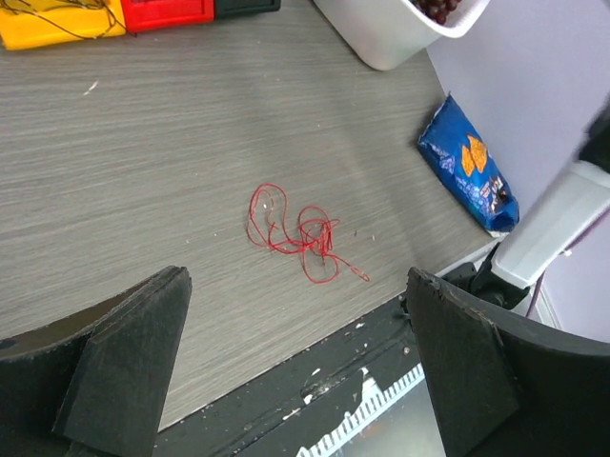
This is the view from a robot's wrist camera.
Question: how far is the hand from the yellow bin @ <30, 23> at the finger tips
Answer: 40.2 cm

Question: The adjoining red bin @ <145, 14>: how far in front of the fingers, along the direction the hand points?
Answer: 38.5 cm

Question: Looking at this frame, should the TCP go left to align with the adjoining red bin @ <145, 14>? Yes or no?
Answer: Yes

